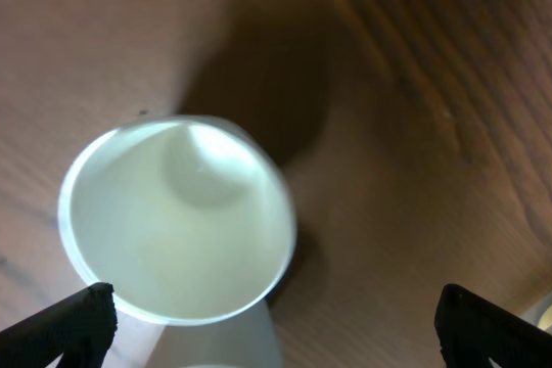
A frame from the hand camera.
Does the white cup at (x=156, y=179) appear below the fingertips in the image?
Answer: No.
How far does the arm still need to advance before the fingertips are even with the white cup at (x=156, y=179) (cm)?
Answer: 8.5 centimeters ahead.
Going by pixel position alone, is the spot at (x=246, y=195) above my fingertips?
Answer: Yes.
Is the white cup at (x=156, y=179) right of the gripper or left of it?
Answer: Hmm, left.
